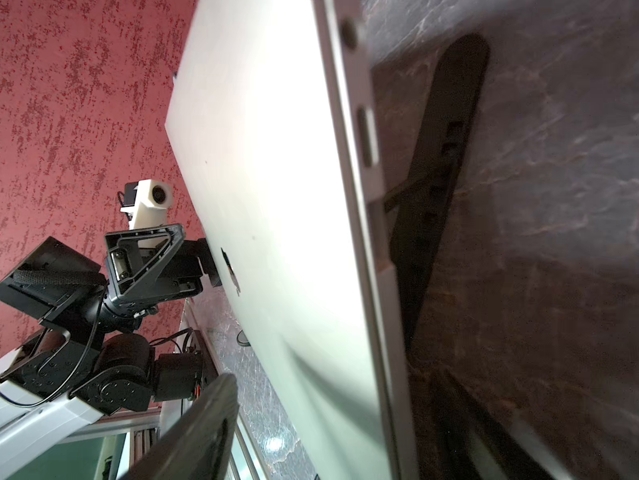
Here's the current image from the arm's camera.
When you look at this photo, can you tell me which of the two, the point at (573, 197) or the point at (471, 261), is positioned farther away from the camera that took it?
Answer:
The point at (471, 261)
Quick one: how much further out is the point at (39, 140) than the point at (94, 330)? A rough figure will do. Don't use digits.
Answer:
Twenty-two centimetres
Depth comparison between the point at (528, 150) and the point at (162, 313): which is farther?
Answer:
The point at (162, 313)
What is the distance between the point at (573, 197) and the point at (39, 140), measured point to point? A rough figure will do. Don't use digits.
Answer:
Eighty-two centimetres
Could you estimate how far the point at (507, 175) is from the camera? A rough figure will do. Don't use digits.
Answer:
Twelve centimetres
